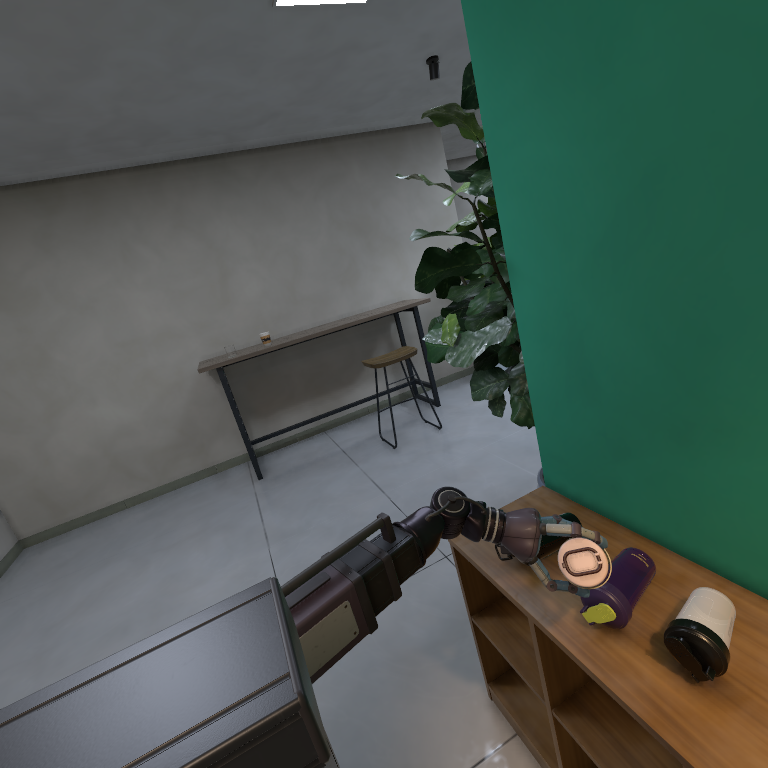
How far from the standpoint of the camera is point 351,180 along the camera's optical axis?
4.008m

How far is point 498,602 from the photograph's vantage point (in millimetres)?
1284

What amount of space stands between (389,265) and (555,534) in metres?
3.907

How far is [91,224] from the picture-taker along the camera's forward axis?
129.21 inches

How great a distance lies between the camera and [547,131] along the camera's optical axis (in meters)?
0.882

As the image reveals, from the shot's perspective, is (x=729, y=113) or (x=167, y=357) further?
(x=167, y=357)

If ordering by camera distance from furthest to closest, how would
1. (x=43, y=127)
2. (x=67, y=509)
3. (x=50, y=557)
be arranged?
(x=67, y=509) → (x=50, y=557) → (x=43, y=127)

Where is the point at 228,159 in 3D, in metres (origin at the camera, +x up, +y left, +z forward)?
(1.950, 1.351, 3.580)

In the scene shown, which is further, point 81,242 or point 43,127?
point 81,242

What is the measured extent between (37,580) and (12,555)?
0.650 metres

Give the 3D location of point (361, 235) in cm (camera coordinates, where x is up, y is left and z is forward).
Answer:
(148.7, 22.5, 412.6)

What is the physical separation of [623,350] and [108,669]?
97.2cm

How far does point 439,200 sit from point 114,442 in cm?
391.1

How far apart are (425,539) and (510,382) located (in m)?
1.098

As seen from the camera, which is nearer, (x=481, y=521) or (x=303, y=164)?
(x=481, y=521)

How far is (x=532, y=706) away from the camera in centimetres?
123.6

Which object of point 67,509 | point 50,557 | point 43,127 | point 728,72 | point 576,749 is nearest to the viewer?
point 728,72

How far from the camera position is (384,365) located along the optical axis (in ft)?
10.676

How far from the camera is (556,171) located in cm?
89.5

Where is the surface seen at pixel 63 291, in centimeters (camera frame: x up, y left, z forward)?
(73.6, 254.9, 327.8)

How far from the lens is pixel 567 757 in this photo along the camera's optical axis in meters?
1.012

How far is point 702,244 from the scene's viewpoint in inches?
27.13

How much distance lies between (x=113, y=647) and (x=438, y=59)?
13.320ft
